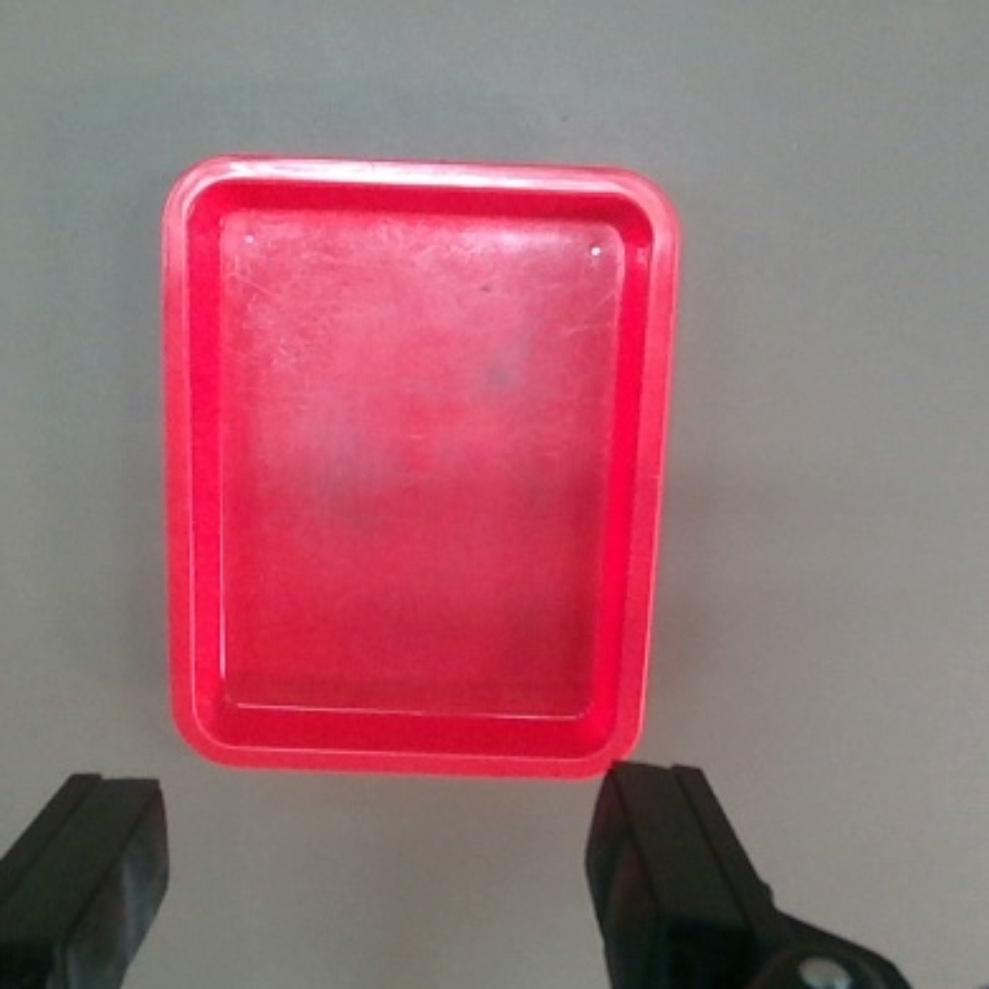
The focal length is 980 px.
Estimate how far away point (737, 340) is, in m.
0.537
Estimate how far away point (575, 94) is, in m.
0.515
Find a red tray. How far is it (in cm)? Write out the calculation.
Pixel: (418, 350)
Edge pixels: (403, 769), (423, 165)
Size in pixels = sqrt((423 - 403)^2 + (769 - 165)^2) = 604 px
True size ≈ 33.0 cm
Depth = focal length * true size / size in pixels = 980 * 33.0 / 604 = 53.5 cm
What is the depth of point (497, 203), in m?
0.517
